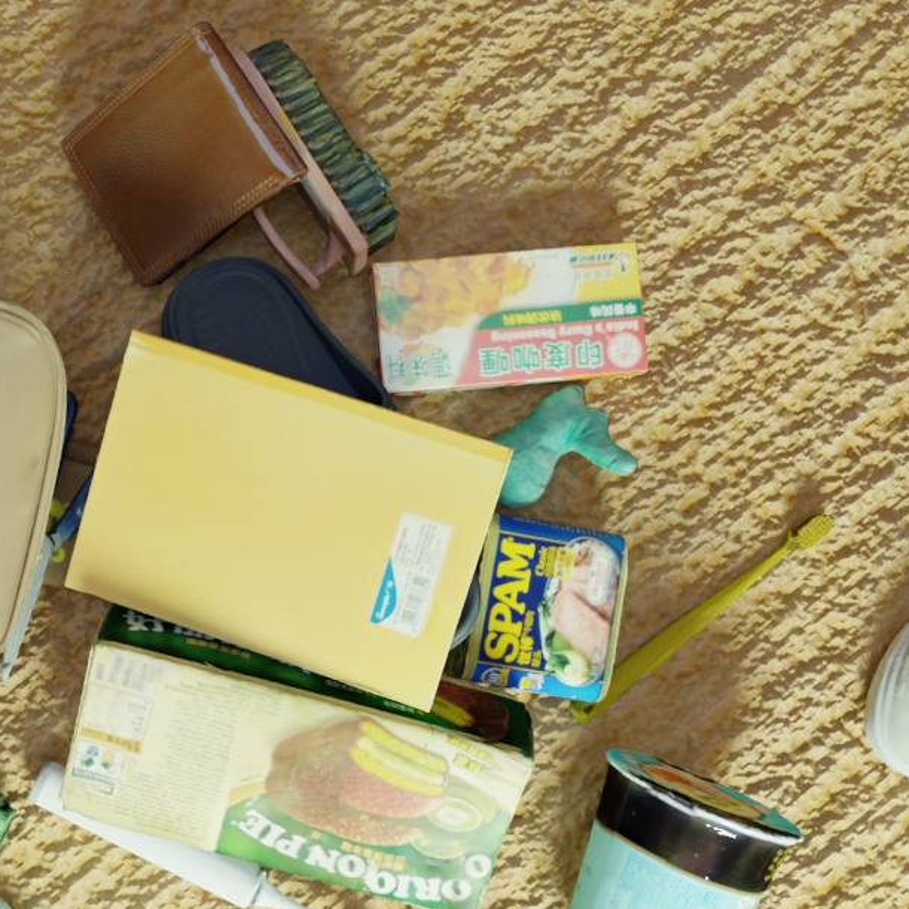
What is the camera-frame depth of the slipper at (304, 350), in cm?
74.3
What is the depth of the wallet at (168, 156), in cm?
77.3
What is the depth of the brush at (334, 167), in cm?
78.6
